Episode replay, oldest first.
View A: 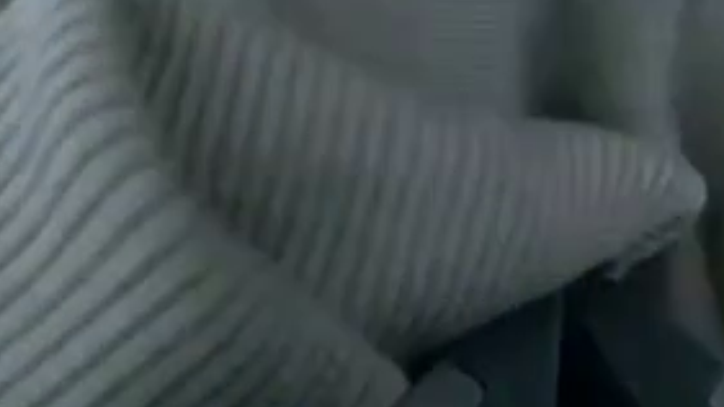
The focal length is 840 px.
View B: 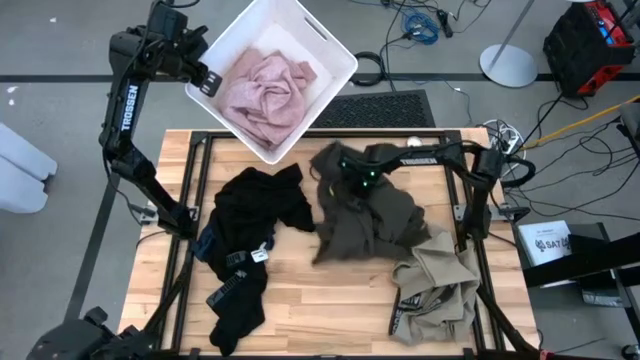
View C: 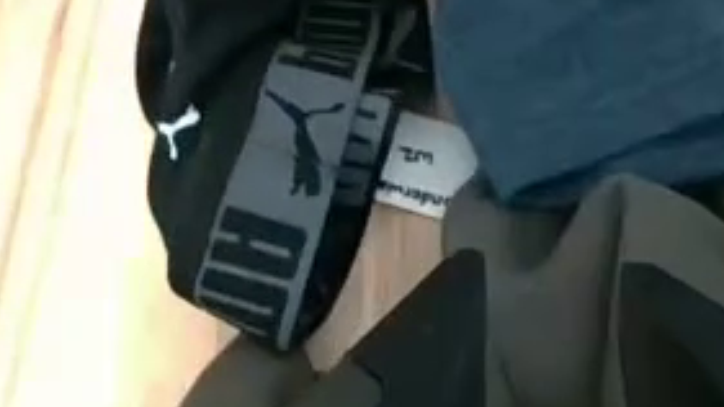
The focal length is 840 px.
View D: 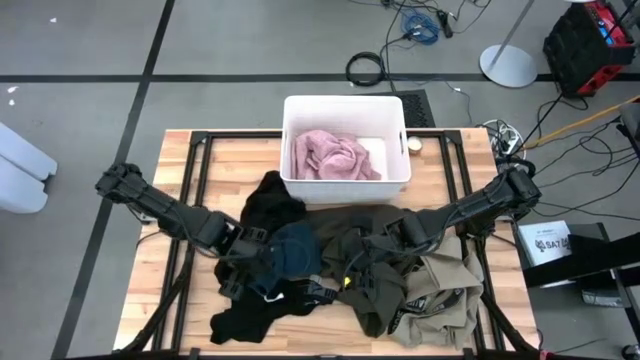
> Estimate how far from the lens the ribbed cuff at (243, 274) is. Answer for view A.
0.069 meters
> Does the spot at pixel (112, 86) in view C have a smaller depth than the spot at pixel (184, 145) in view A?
no
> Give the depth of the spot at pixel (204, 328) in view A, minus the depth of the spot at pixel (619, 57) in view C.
-0.176 meters
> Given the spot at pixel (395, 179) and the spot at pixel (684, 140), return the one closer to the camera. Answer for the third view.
the spot at pixel (684, 140)
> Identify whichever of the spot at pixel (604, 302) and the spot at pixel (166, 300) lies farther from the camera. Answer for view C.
the spot at pixel (166, 300)
